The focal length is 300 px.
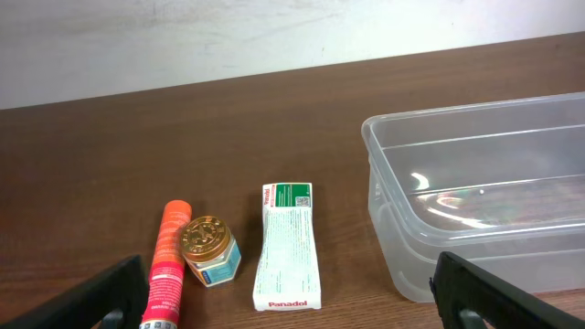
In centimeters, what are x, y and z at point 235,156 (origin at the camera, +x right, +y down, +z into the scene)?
(-7.8, -1.2, 39.7)

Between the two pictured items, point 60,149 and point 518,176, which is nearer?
point 518,176

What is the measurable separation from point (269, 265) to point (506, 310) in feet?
0.62

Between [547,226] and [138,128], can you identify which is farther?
[138,128]

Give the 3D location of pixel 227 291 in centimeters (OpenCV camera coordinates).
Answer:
(-5.7, 10.7, 25.2)

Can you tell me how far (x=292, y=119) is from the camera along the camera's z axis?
456 millimetres

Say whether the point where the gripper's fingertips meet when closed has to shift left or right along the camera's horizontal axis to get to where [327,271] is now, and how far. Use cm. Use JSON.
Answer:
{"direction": "right", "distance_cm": 3.0}

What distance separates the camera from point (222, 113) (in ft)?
1.60

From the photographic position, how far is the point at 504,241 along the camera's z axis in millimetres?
184

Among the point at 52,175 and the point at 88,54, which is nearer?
the point at 52,175

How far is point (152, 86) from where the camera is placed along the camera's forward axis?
1.913ft

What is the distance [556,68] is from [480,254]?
1.696ft

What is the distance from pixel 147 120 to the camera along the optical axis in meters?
0.49

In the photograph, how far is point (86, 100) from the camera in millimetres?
574

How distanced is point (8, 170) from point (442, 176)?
1.880ft

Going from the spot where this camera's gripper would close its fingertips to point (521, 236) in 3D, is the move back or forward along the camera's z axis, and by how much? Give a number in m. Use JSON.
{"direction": "forward", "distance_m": 0.083}

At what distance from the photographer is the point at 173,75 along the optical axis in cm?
57.6

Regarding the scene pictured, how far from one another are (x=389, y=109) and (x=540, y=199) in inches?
8.84

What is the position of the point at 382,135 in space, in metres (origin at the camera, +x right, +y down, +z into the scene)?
(0.082, -0.027, 0.275)

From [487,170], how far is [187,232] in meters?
0.30

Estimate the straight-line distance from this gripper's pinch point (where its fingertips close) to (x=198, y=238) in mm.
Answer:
165

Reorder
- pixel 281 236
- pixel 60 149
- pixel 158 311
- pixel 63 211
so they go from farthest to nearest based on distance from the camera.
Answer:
pixel 60 149
pixel 63 211
pixel 281 236
pixel 158 311

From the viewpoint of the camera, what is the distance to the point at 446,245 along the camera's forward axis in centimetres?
17.8

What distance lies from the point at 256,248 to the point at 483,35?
0.64 meters

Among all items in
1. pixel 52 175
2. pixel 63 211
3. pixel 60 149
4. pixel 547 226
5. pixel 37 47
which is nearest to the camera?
pixel 547 226

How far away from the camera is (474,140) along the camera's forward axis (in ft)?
0.95

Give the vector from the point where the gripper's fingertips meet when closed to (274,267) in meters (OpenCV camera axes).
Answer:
(-0.014, 0.047, 0.139)
